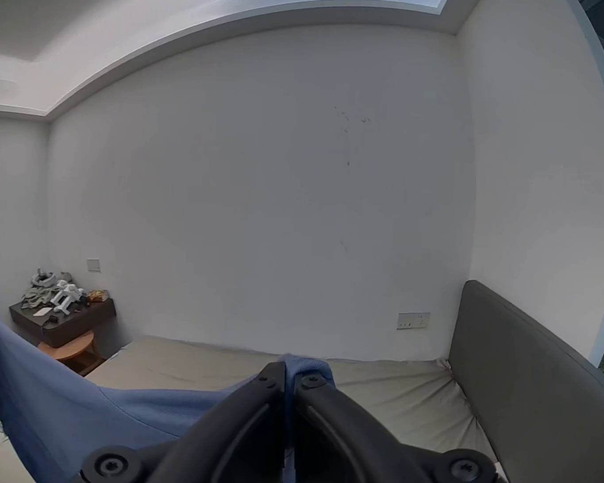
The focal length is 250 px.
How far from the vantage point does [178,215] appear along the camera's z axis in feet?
4.259

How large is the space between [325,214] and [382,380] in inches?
34.24

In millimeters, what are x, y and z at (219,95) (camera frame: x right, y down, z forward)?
(-437, -802, 1177)

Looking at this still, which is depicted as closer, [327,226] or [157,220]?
[327,226]

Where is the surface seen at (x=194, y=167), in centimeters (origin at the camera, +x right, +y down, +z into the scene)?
(-57.5, -40.7, 125.0)

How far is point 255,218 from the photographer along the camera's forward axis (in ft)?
4.080

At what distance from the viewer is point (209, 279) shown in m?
1.323

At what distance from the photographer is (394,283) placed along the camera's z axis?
1.191 m

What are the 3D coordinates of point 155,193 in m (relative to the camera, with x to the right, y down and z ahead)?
(-0.858, -0.296, 1.301)

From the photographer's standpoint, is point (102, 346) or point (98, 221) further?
point (102, 346)

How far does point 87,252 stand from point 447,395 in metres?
2.474

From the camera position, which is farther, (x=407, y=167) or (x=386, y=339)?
(x=386, y=339)

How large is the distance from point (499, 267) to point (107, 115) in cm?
245.8

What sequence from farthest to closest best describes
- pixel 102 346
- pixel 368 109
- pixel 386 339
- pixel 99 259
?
pixel 102 346 > pixel 99 259 > pixel 386 339 > pixel 368 109

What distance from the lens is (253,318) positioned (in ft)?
4.324

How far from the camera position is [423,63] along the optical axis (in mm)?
1012

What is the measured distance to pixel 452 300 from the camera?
3.762 feet

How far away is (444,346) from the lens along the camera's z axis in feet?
3.865

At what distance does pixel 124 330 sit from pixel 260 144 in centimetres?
162.6

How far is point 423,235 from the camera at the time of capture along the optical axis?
1.140 m

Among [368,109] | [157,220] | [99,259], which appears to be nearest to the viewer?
[368,109]

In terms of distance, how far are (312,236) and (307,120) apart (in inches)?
22.65

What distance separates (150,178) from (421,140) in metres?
1.492
